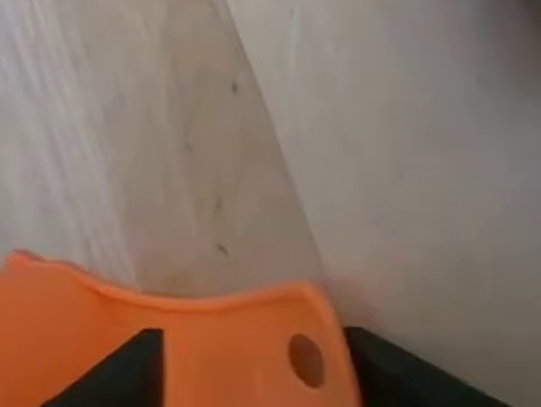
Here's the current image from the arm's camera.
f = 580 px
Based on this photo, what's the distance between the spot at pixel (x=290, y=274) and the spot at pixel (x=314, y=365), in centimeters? 1.9
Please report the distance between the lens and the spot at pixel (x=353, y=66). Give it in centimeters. 10.7
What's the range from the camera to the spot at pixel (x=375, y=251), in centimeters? 10.5
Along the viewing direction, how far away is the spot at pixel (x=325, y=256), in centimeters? 11.0
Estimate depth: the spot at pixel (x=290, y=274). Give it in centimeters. 11.4
